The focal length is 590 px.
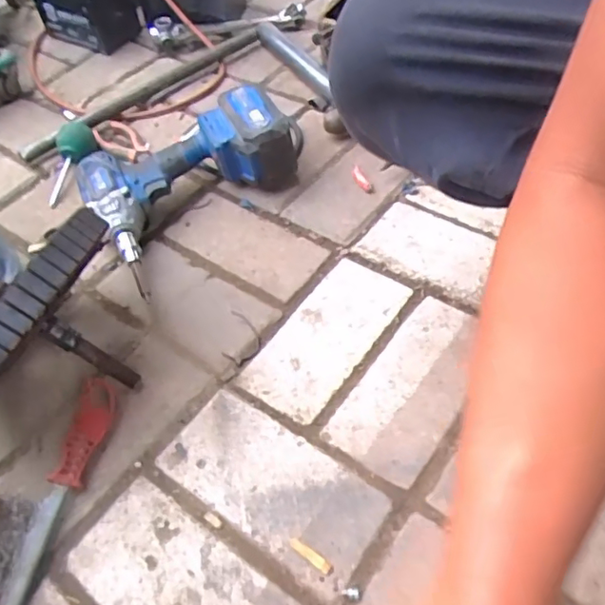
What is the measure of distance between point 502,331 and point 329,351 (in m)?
0.302

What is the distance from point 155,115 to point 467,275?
0.481m

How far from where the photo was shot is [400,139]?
373mm

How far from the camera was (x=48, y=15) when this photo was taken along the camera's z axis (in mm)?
913

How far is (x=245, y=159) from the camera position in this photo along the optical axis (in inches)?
25.39

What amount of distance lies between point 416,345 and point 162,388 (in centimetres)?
23.6

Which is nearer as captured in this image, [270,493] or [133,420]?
[270,493]

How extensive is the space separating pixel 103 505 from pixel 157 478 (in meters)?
0.046

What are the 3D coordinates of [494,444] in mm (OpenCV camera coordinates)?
(82, 61, 253)

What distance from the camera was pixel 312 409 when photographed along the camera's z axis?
1.703 feet

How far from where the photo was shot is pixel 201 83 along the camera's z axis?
0.843m

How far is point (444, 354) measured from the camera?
53.8cm

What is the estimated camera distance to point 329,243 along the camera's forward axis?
63.8 cm

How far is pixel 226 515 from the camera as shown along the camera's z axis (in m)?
0.461

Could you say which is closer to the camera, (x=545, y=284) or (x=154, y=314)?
(x=545, y=284)

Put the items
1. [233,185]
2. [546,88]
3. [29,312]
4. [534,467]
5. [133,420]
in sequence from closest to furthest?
1. [534,467]
2. [546,88]
3. [29,312]
4. [133,420]
5. [233,185]

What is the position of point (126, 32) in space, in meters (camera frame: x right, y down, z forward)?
(-0.278, -0.425, 0.927)

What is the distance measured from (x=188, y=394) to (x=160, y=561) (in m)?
0.143

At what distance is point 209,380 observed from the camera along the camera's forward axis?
1.777 feet

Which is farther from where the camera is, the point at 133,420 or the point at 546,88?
the point at 133,420

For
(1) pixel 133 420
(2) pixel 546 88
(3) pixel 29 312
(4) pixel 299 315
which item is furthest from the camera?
(4) pixel 299 315

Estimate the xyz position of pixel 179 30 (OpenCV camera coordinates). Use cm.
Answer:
(-18.7, -41.1, 89.2)

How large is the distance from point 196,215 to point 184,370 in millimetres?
212
